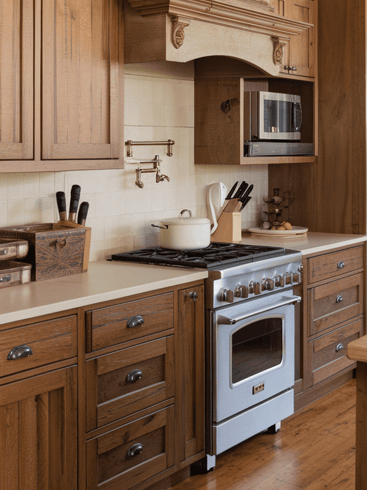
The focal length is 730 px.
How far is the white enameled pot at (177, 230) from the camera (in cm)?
353.3
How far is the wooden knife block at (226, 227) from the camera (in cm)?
396.7
